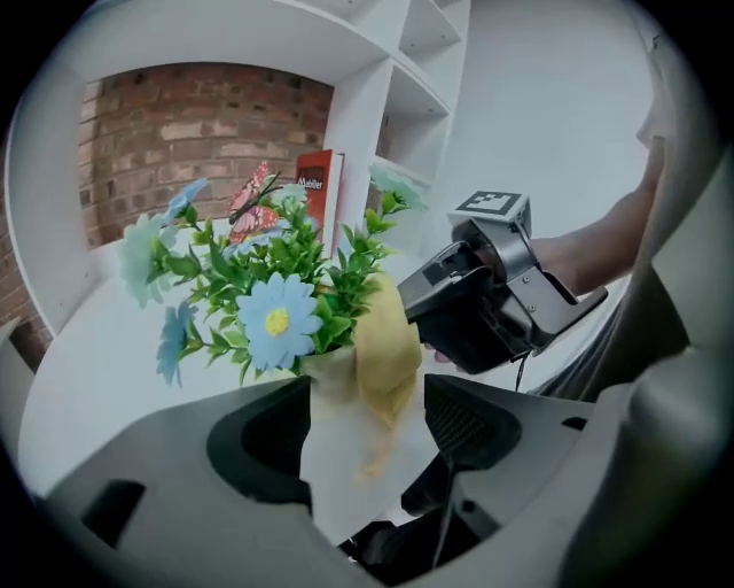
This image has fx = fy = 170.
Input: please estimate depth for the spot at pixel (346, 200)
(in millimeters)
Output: 400 millimeters
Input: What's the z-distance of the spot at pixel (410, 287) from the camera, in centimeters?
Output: 14.3 centimeters
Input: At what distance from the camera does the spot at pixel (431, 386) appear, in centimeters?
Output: 7.8 centimeters
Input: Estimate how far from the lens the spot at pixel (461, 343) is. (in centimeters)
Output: 14.8 centimeters
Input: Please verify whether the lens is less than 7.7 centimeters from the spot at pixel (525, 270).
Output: nope
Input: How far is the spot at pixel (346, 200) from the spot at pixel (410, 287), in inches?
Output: 13.9 inches
